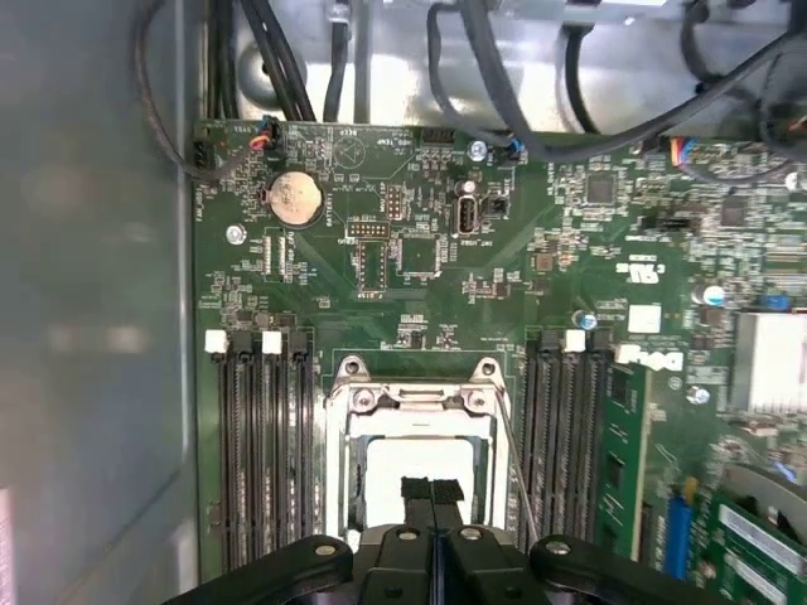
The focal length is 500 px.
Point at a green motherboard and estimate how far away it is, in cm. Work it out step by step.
Position in the image: (410, 251)
Edge pixels: (197, 352), (735, 342)
Size in the image = √((735 − 197)² + (352 − 342)²) = 538 px
Physical size ≈ 22.8 cm
Depth = focal length × physical size / size in the image = 500 × 22.8 / 538 = 21.2 cm
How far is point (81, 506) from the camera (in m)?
0.127
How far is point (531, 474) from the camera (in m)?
0.213
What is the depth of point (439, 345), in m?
0.208
